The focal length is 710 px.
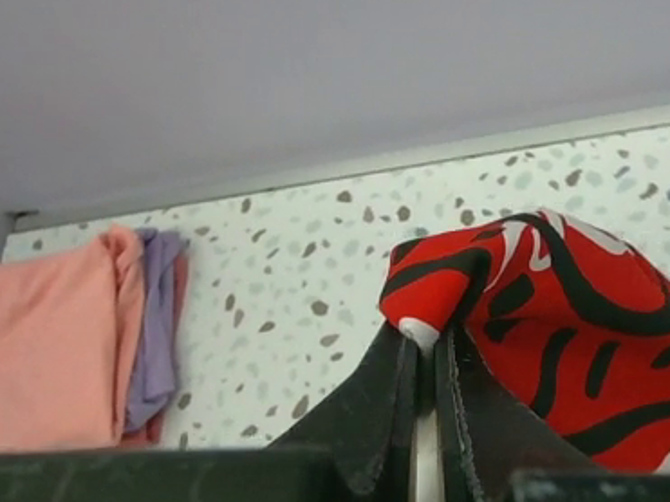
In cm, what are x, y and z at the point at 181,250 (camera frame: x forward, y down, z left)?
(84.9, -0.1, 17.3)

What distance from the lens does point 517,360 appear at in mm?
154

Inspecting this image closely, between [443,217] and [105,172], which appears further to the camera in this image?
[105,172]

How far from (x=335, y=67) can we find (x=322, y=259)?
203 mm

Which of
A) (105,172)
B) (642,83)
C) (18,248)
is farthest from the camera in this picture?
(18,248)

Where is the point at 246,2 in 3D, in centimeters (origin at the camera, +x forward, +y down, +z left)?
(61.2, -21.0, 7.3)

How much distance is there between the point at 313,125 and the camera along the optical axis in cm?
77.0

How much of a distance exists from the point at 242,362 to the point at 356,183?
8.87 inches

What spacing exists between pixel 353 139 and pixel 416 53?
0.16m

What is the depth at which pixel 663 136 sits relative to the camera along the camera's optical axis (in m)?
0.64

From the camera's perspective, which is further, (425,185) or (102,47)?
(425,185)

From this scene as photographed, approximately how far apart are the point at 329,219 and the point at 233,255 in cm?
12.1

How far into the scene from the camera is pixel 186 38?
26.19 inches

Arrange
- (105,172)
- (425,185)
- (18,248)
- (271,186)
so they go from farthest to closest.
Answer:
(18,248)
(105,172)
(271,186)
(425,185)

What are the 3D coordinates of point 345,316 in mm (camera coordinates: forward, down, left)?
(722, 66, -13)

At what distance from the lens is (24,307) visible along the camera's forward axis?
821 mm

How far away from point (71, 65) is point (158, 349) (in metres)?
0.29

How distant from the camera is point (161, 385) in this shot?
29.87 inches

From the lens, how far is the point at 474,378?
0.10 m

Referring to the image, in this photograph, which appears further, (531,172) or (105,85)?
(105,85)

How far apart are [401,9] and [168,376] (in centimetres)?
43.9

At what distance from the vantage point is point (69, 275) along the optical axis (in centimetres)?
80.6

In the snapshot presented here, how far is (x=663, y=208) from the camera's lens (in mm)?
613
